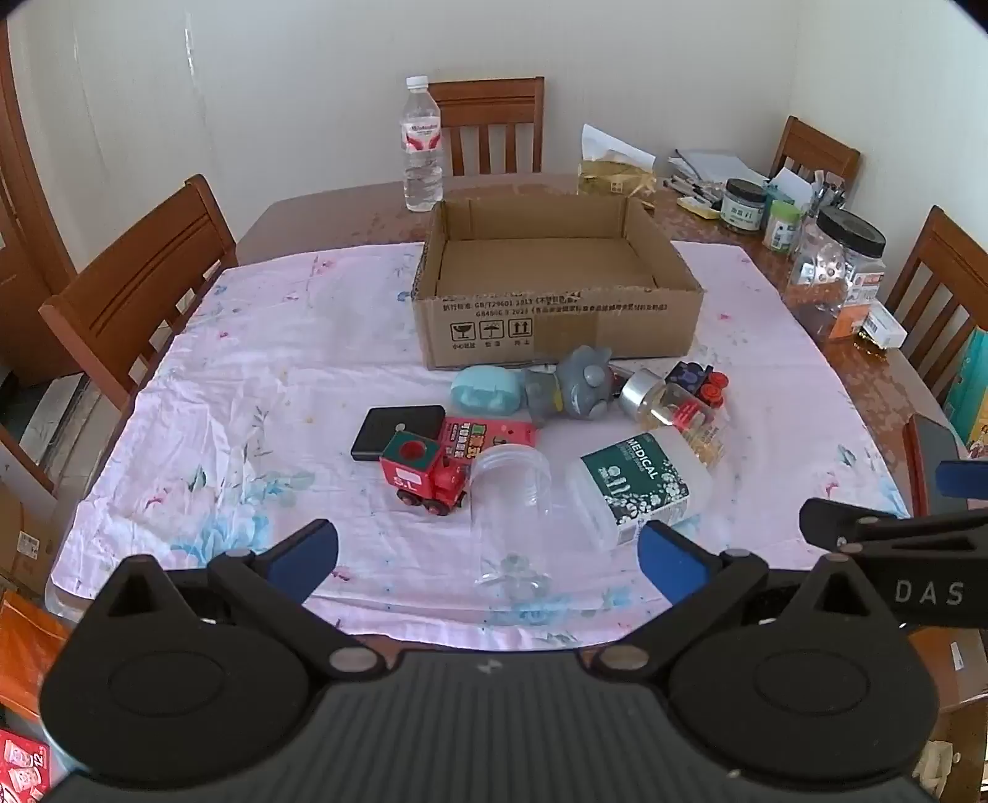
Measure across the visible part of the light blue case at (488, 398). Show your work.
Physical size ≈ 4.4 cm
Opposite edges: (488, 365), (488, 417)
Size in pixels = 417 - 365 = 52 px
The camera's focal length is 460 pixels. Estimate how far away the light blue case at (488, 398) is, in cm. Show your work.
Depth = focal length · physical size / size in pixels = 460 · 4.4 / 52 = 38.9 cm
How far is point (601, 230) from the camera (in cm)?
55.7
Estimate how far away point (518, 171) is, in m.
1.309
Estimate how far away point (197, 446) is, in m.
0.356
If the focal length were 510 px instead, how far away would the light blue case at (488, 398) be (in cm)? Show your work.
Depth = focal length · physical size / size in pixels = 510 · 4.4 / 52 = 43.2 cm
